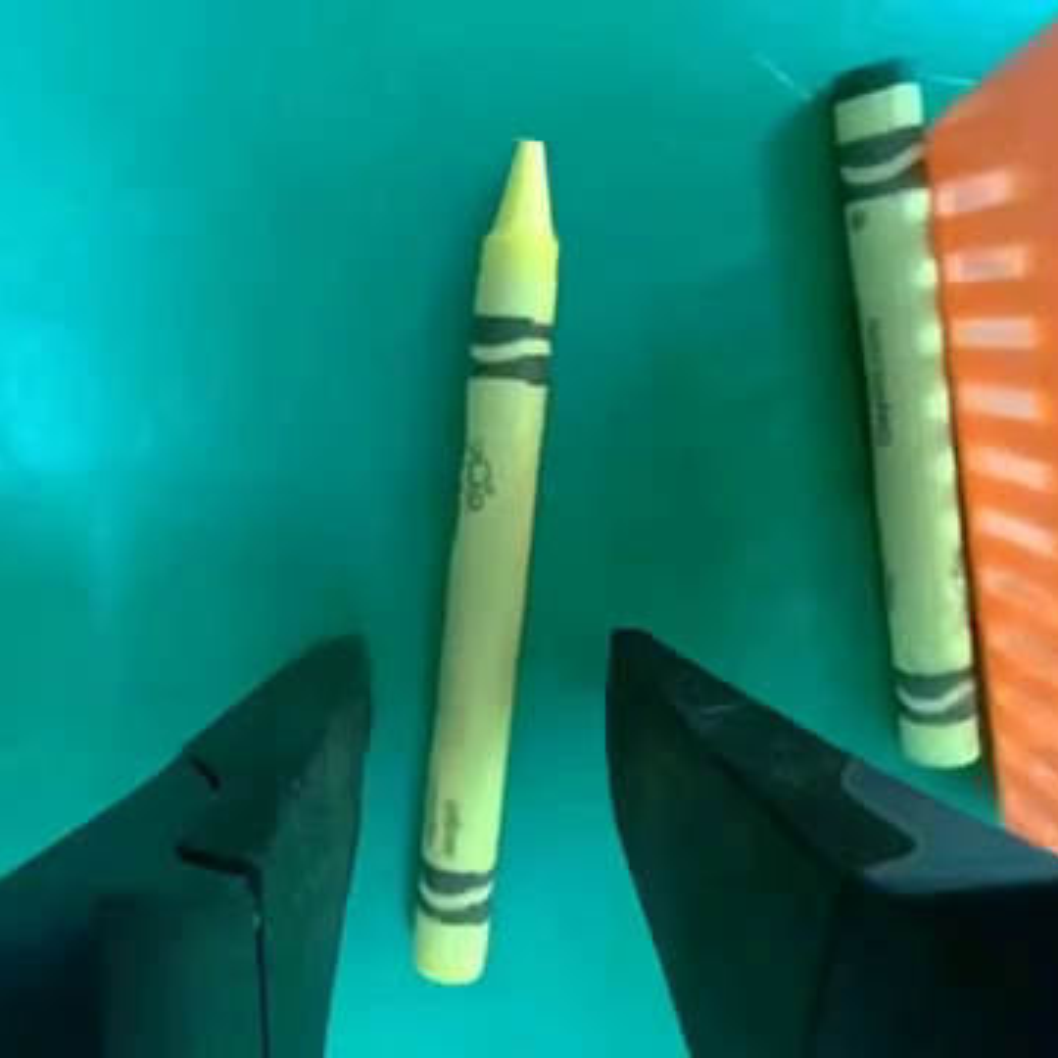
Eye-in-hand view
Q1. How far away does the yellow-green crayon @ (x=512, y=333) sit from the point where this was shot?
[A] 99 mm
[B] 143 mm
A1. [A] 99 mm

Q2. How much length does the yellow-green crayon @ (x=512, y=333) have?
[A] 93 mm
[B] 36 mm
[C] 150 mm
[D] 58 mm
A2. [A] 93 mm

